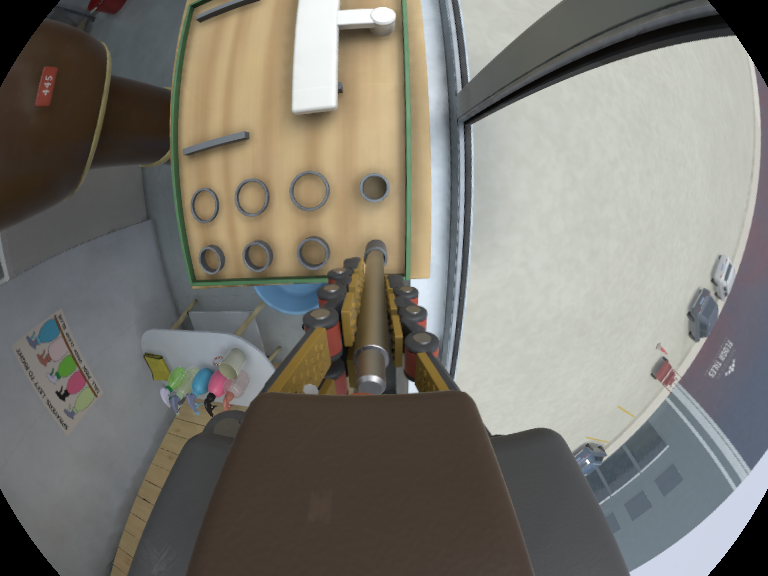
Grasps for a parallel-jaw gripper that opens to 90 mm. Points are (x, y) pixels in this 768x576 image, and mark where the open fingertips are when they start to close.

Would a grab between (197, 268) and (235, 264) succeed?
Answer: Yes

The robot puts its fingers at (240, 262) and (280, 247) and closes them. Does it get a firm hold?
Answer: Yes

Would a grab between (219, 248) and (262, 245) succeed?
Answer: No

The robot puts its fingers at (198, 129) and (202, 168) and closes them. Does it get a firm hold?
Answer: Yes

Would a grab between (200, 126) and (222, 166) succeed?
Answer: Yes

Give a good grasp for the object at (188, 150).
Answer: [[215, 131], [216, 156]]

